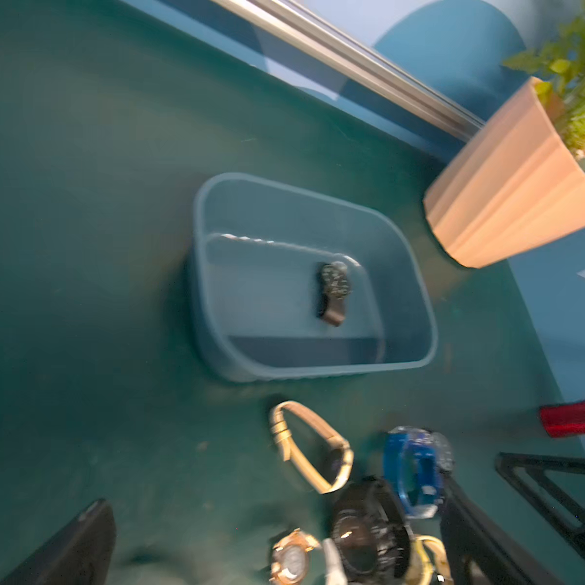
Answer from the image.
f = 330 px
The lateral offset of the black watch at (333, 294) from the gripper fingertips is 2.2 in right.
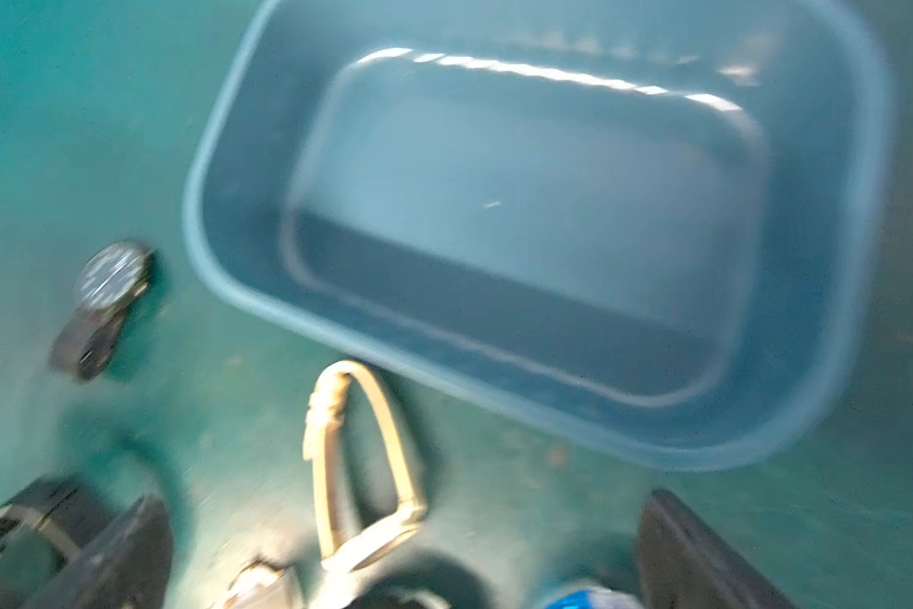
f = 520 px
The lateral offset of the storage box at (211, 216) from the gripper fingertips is 3.3 in left.
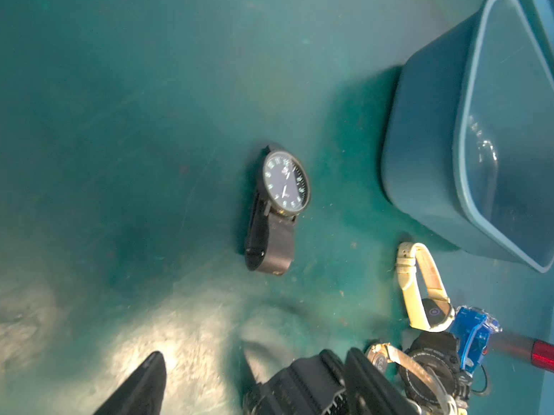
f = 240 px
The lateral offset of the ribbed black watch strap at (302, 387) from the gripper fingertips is 1.0 in right.
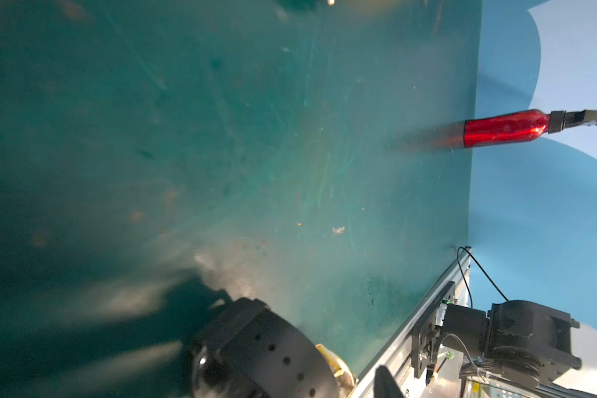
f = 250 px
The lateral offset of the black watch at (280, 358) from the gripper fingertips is 0.7 in left.
